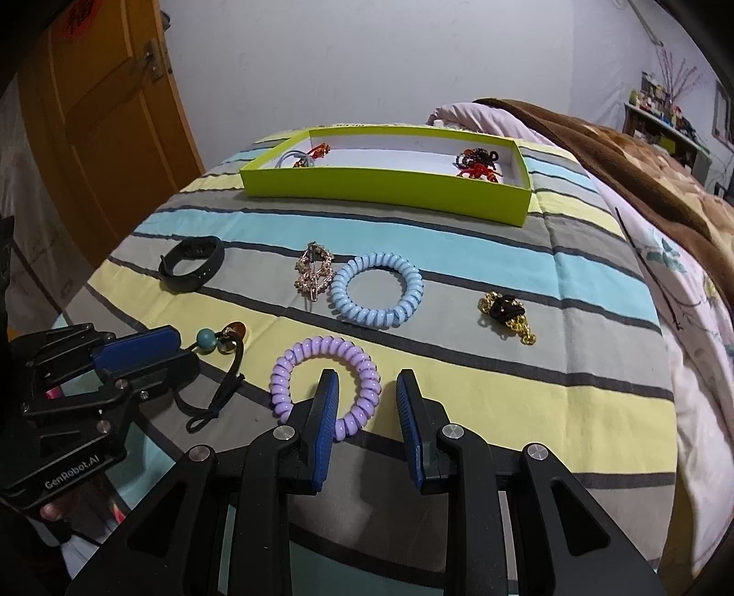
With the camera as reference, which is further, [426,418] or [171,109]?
[171,109]

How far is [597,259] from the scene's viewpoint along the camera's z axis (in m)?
0.157

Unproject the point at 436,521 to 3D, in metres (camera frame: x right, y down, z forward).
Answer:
(0.027, 0.082, 0.083)

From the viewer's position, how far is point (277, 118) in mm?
1033

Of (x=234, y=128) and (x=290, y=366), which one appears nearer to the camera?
(x=290, y=366)

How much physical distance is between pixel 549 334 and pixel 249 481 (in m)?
0.152

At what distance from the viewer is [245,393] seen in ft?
0.420

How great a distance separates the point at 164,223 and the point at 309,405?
1.083 ft

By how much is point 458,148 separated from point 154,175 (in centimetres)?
114.4

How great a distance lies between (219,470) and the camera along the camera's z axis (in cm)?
6.4

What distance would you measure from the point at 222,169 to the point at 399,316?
1.322 feet

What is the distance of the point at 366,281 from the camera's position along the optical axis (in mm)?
171

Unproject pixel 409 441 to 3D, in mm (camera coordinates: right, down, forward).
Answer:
(14, 42, 81)

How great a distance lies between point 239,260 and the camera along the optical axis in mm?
202

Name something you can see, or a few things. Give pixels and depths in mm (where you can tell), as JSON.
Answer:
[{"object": "blue coil tie", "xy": [376, 289]}, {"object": "wooden door", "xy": [101, 115]}, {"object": "black cord bracelet", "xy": [225, 372]}, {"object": "green tray", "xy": [390, 195], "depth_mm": 216}, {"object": "purple coil tie", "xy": [369, 379]}, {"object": "rose-gold hair clip", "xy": [314, 275], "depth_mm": 179}]

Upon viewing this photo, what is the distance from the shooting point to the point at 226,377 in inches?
5.19

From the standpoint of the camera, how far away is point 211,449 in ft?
0.218

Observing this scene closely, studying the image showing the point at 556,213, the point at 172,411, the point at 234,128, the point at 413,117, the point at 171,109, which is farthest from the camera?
the point at 413,117
